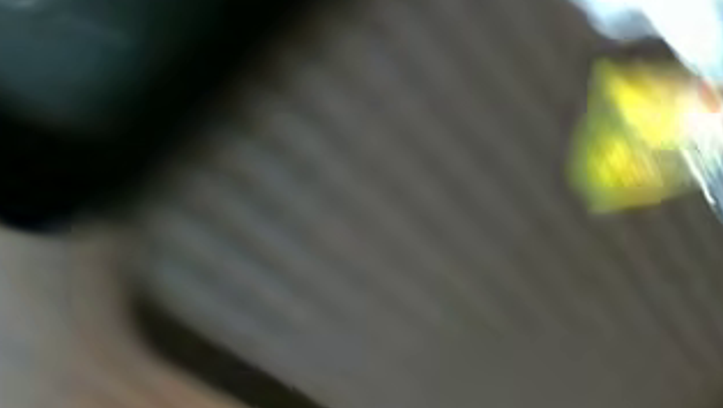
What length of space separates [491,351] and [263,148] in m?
0.168

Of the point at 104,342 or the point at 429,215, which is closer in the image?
the point at 104,342

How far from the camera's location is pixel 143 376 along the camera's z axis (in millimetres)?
290

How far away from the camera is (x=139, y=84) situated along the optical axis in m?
0.235

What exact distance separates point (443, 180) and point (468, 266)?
4.9 centimetres

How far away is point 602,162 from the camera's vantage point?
13.14 inches

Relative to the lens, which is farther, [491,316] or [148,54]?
[491,316]

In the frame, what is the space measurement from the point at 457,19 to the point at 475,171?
2.57 inches

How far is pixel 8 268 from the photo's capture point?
248 millimetres

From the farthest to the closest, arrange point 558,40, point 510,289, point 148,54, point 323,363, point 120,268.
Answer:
1. point 510,289
2. point 323,363
3. point 558,40
4. point 120,268
5. point 148,54

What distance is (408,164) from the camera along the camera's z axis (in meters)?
0.292

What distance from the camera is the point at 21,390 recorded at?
0.891 feet

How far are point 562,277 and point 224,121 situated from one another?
7.48 inches

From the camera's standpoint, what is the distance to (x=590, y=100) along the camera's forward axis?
0.313 m

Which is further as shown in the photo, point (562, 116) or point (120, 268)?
point (562, 116)

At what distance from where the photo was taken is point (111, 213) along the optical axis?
9.93 inches

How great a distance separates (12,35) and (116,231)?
0.238 ft

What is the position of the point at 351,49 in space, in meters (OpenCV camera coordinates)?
(-0.004, -0.053, 0.259)

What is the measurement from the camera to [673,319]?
41.4 cm

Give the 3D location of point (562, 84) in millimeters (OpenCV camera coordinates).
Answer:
(81, -48, 304)

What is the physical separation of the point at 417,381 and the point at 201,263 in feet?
0.435

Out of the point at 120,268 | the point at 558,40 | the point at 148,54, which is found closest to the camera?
the point at 148,54

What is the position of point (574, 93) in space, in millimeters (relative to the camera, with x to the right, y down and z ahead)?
(88, -45, 308)
